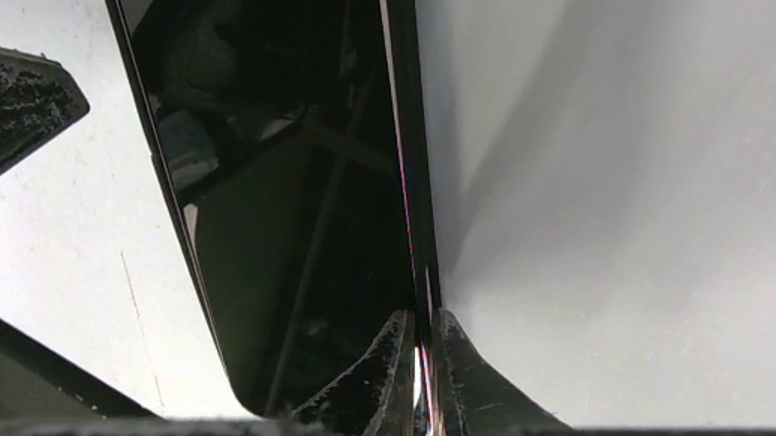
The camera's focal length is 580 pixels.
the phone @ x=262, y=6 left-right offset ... 1.3in to the left
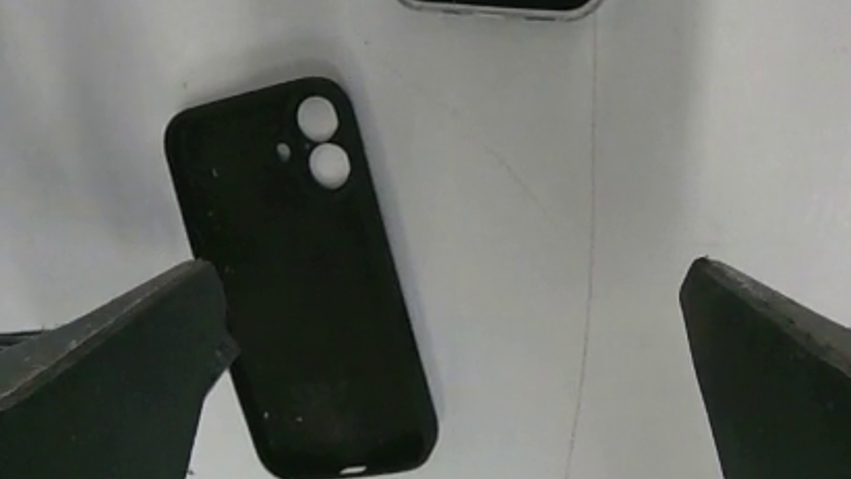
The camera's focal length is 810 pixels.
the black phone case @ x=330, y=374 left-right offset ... 1.9in to the left
